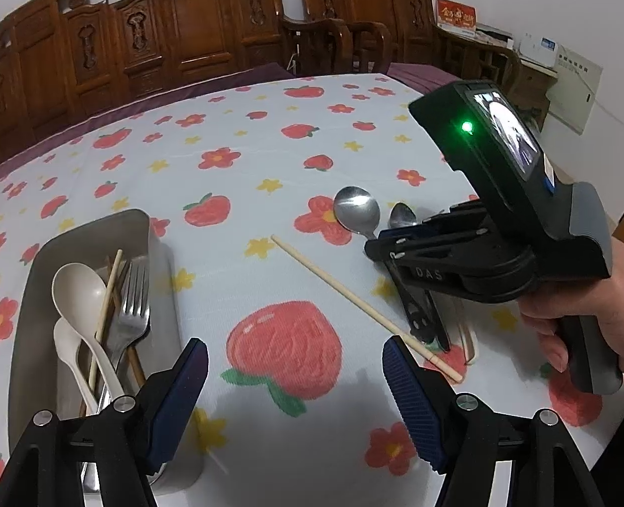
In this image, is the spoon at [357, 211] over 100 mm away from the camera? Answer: yes
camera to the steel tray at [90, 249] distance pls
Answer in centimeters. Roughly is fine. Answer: ~22 cm
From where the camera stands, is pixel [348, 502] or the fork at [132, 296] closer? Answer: pixel [348, 502]
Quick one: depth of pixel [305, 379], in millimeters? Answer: ~187 mm
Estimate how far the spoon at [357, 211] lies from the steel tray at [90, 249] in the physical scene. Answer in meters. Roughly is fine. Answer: ~0.25 m
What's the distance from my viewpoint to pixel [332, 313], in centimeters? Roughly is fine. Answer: ~22 cm
